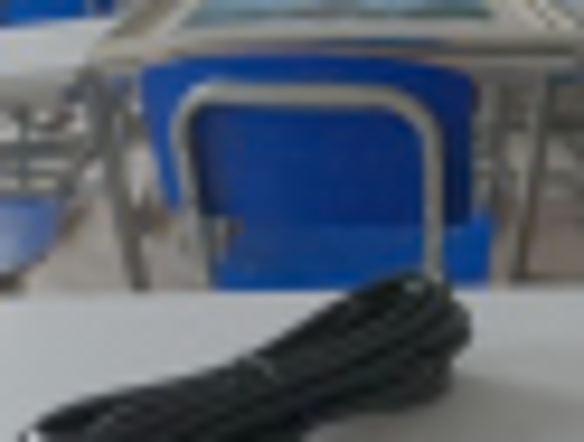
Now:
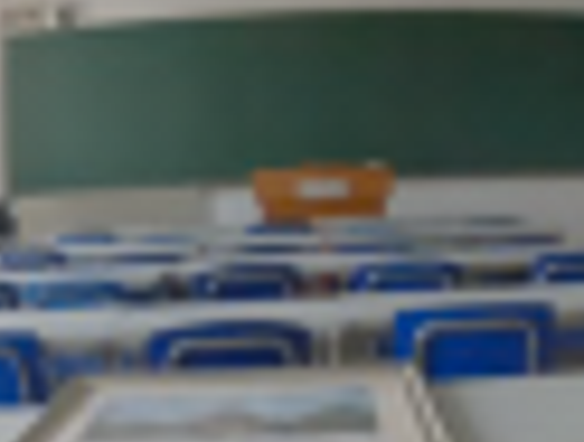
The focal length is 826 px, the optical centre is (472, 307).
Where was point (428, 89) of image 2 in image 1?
out of view
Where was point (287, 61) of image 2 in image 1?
out of view
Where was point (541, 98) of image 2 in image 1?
out of view
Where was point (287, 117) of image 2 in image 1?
out of view
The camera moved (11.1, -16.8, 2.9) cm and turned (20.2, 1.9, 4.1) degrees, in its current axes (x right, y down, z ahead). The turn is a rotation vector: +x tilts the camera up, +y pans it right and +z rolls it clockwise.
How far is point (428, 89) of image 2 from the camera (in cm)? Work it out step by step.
In image 1: out of view, so can't triangulate
Depth ≈ 689.5 cm
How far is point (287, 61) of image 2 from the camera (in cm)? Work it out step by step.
In image 1: out of view, so can't triangulate
Depth ≈ 658.4 cm
